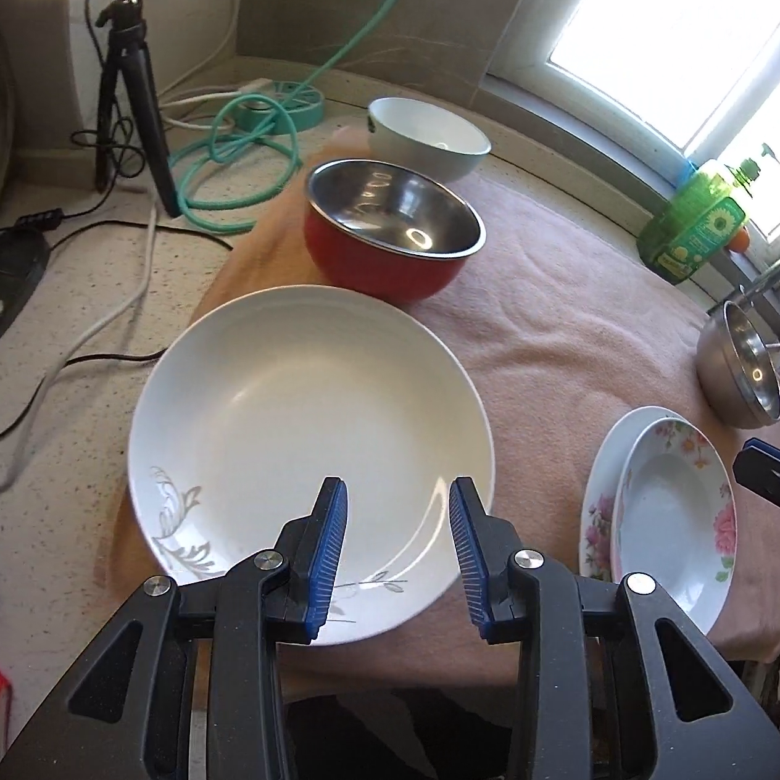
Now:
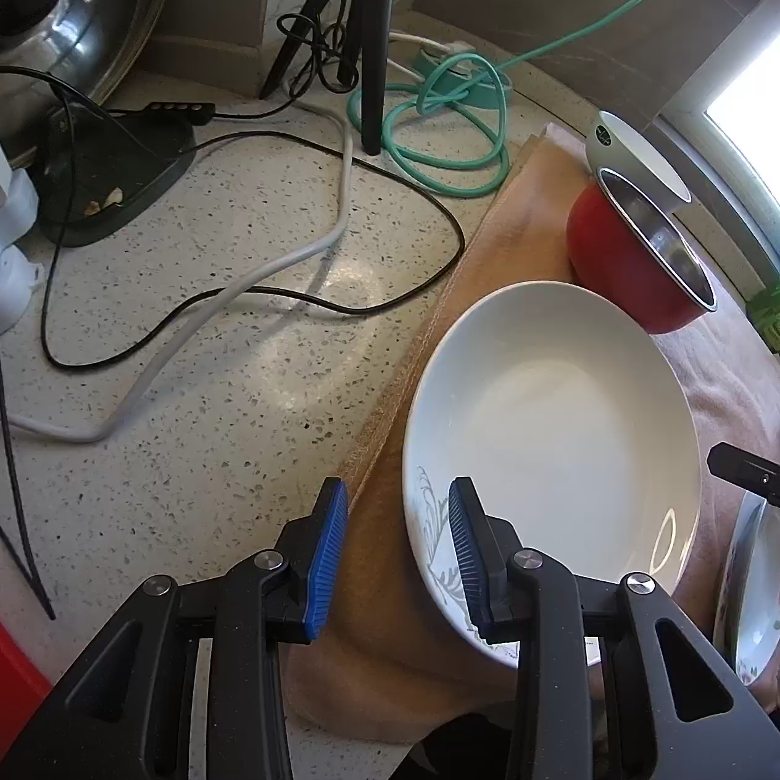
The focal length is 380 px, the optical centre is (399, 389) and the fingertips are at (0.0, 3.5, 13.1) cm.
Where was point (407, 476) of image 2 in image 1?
[130, 477]
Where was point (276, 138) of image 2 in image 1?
[103, 226]
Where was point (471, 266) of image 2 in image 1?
[213, 297]
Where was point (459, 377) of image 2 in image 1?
[183, 394]
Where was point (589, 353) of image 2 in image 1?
[337, 341]
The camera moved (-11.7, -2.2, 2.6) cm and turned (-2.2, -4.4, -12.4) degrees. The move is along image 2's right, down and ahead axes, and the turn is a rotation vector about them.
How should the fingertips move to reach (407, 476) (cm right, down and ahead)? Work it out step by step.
Same point in image 1: (130, 477)
Lens distortion: too large to triangulate
Depth: about 12.4 cm
Right of the camera = (x - centre x) * depth / focal length = (407 - 399) * 12.4 / 380 = 0.3 cm
Down from the camera = (y - centre y) * depth / focal length = (476 - 389) * 12.4 / 380 = 2.8 cm
Offset = (right, down, depth) - fingertips = (0.3, 2.8, 12.4) - (0.0, 3.5, 13.1) = (0.3, -0.7, -0.7) cm
Between the fingers? yes
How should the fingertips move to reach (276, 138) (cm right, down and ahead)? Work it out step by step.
Same point in image 1: (103, 226)
Lens distortion: too large to triangulate
Depth: about 22.8 cm
Right of the camera: about -9.2 cm
Down from the camera: about -18.8 cm
Offset = (right, down, depth) - fingertips = (-9.2, -18.8, 22.8) - (0.0, 3.5, 13.1) = (-9.2, -22.3, 9.7) cm
Between the fingers? no
